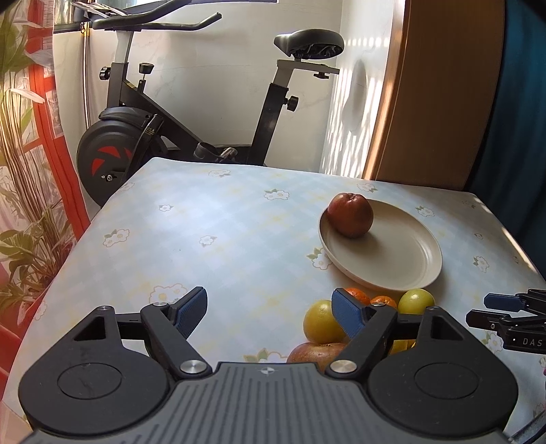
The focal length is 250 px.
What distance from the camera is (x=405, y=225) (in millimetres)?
385

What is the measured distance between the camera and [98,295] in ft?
0.841

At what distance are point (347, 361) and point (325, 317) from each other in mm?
165

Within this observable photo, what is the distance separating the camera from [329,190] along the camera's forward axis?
48.2 cm

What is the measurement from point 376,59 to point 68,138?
122.7 cm

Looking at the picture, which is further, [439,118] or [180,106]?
[180,106]

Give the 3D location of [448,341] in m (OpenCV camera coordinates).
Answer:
(0.058, 0.035, 0.061)

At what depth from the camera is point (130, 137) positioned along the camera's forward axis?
79.3 cm

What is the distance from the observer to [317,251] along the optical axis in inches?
13.66

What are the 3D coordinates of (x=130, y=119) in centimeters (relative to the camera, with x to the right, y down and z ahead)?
(-49.8, -40.1, 75.5)

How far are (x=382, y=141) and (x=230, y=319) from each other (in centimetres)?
50.2

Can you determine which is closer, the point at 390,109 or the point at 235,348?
the point at 235,348

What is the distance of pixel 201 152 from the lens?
67.4 cm

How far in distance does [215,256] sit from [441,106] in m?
0.583

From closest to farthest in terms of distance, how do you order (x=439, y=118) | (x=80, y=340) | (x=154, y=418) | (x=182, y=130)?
(x=154, y=418) → (x=80, y=340) → (x=439, y=118) → (x=182, y=130)

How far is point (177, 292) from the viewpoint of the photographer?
0.277 meters

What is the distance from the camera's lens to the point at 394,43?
0.391 metres

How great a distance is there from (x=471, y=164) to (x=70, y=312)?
0.906m

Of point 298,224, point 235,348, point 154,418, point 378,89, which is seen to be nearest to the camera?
point 154,418

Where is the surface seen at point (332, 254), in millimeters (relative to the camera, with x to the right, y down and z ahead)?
(84, 30, 332)

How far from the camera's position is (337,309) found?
0.133 metres

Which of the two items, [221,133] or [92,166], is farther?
[221,133]

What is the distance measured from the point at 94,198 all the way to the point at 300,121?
3.304 feet
